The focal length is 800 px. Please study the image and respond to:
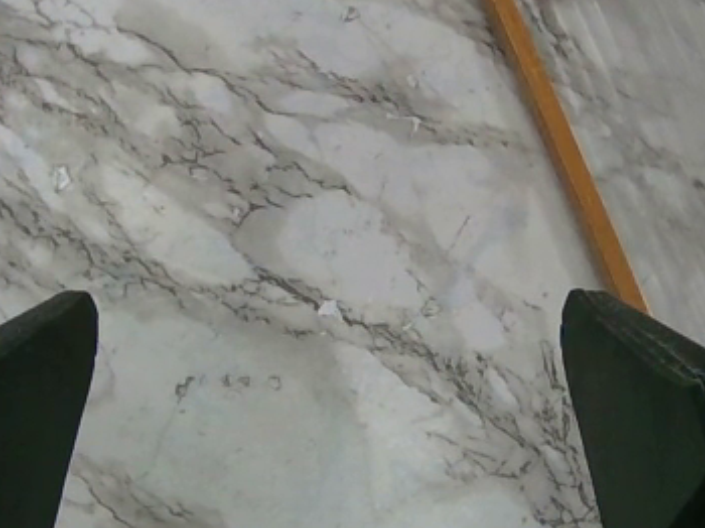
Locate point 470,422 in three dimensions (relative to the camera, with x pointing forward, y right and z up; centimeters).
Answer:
(33.4, 4.9, -6.5)

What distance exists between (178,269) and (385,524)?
13.3cm

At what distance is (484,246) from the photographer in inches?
13.63

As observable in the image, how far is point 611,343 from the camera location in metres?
0.122

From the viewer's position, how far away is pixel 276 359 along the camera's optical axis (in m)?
0.328

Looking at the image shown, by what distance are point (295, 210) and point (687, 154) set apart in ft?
0.609

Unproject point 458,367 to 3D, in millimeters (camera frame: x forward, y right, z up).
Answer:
(337, 44, -43)

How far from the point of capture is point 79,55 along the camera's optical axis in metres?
0.335

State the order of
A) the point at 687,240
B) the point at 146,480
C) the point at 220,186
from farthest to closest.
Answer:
the point at 687,240
the point at 220,186
the point at 146,480

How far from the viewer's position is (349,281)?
1.103 feet

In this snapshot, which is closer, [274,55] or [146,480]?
[146,480]

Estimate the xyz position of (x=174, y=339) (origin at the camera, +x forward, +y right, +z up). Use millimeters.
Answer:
(323, -72, -30)

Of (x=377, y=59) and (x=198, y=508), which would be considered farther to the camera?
(x=377, y=59)

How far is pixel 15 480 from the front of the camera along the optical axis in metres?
0.115

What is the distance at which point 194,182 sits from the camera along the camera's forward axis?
0.334 m

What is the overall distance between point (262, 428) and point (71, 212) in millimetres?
117

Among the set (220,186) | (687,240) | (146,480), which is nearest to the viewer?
(146,480)

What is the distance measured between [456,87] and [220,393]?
168 mm

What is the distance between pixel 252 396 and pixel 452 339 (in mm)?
86

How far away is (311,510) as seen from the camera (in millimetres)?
321

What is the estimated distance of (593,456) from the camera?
132 mm

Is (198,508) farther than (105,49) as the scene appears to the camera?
No

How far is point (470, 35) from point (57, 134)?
0.616 feet
